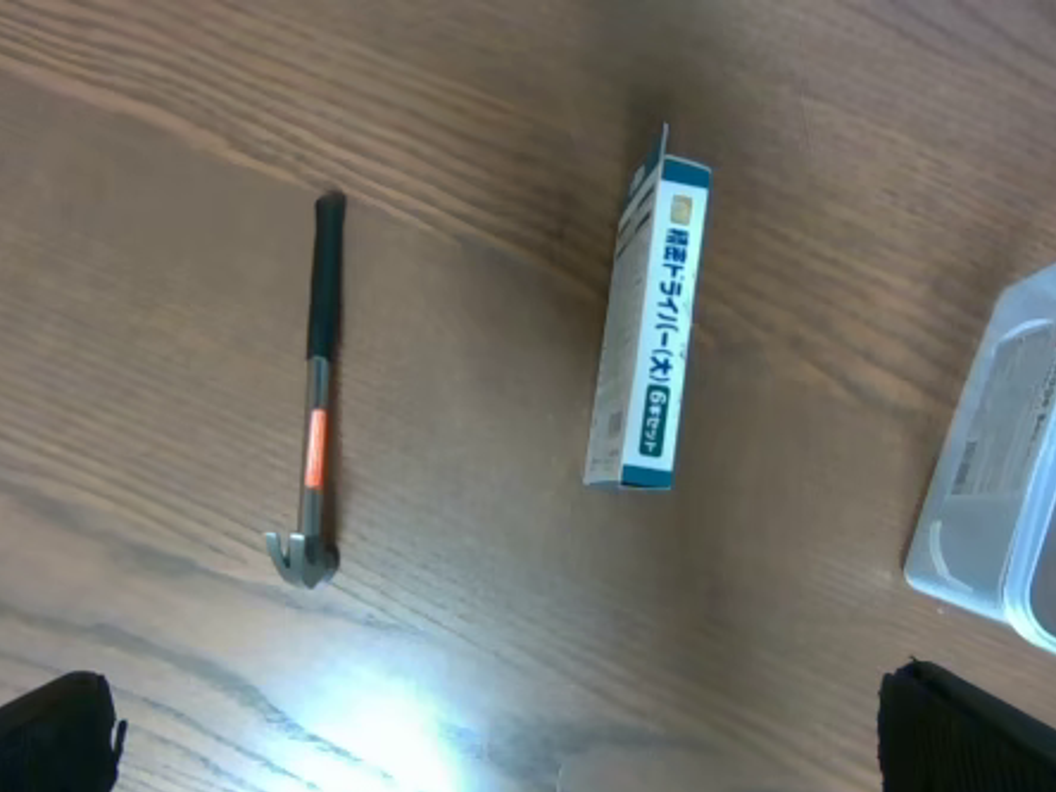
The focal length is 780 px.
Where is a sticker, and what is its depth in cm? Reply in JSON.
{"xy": [1031, 360], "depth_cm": 33.7}
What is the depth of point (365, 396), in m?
0.376
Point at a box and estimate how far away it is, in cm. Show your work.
Pixel: (655, 262)
Edge pixels: (627, 486), (670, 156)
Size in the image = sqrt((670 - 627)**2 + (486 - 156)**2) = 333 px
Real size ~ 13.4 cm
Distance = focal length * real size / size in the image = 780 * 13.4 / 333 = 31.4 cm
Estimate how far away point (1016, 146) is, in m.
0.400
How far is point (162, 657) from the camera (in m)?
0.362
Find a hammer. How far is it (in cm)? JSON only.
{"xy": [308, 560], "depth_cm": 31.9}
